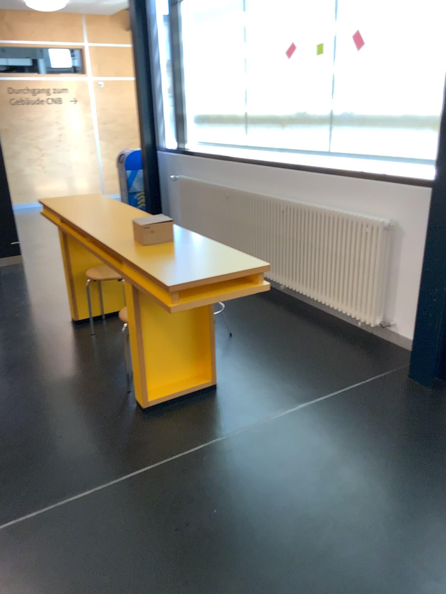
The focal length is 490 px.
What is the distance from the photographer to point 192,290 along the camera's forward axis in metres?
2.07

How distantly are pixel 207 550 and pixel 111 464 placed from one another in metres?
0.67

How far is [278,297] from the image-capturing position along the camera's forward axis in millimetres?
4199

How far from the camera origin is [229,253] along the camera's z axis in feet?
7.63

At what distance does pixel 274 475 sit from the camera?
2.19 m

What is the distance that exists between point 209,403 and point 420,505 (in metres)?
1.18

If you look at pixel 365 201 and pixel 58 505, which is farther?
pixel 365 201

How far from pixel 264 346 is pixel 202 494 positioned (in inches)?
56.4

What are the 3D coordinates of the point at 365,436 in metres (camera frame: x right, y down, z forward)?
(0.71, 0.72, 2.44)

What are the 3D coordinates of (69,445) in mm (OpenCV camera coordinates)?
(-752, 766, 2420)

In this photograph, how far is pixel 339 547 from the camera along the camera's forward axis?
1829mm

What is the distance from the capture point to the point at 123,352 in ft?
10.9

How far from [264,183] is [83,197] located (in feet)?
5.02

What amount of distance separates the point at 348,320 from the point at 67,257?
85.9 inches

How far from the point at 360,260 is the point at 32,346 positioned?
2.36m

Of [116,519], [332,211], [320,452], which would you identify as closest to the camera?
[116,519]

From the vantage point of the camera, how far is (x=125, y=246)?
258cm

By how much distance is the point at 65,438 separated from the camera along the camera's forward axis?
247 cm

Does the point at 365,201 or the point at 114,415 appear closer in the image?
the point at 114,415

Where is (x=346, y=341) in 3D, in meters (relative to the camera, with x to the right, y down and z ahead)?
(0.86, 0.35, 3.40)

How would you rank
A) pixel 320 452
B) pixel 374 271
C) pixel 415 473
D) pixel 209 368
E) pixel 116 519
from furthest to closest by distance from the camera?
1. pixel 374 271
2. pixel 209 368
3. pixel 320 452
4. pixel 415 473
5. pixel 116 519

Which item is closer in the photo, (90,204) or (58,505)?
(58,505)

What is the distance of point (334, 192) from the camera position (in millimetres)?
3562
